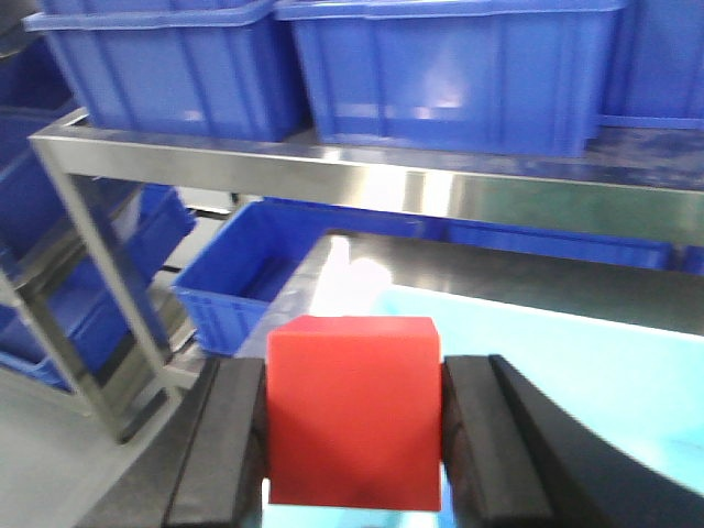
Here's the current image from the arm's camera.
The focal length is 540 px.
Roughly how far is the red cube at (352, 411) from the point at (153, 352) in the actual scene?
about 101.7 centimeters

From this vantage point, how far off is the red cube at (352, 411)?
about 10.7 centimeters

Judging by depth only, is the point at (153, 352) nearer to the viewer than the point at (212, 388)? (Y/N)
N

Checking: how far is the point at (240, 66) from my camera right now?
about 63.4 centimeters

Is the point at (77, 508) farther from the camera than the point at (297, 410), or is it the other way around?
the point at (77, 508)

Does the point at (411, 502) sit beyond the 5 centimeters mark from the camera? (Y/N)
Y

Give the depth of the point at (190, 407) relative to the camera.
about 9.7 centimeters

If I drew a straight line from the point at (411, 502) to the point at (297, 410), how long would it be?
about 3.0 centimeters

